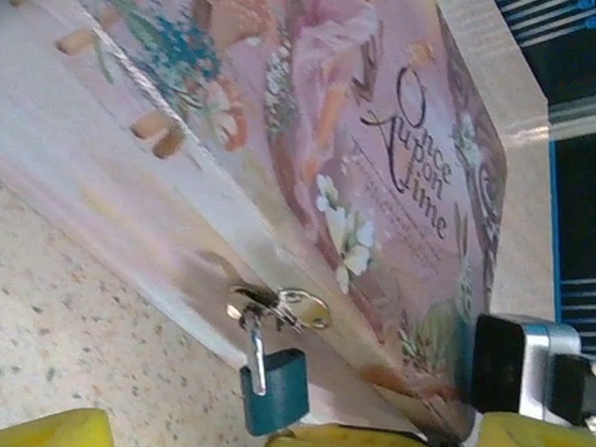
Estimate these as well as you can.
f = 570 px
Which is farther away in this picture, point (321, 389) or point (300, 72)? point (321, 389)
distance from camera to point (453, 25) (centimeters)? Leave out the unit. 55.2
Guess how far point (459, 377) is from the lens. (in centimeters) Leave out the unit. 23.7
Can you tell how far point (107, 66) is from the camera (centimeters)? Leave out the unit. 11.8
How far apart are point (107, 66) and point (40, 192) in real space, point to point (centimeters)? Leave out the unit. 7.3
